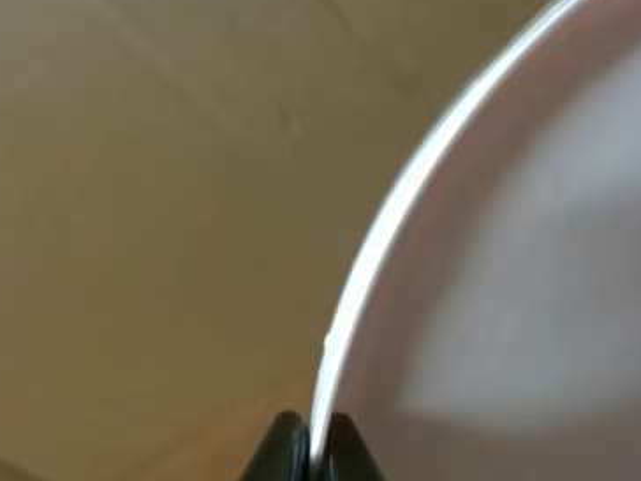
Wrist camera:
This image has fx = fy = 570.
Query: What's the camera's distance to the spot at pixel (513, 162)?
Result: That's 11 centimetres.
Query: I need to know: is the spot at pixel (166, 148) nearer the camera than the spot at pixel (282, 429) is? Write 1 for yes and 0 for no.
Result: 0
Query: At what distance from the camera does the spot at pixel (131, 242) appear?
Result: Its depth is about 61 centimetres.
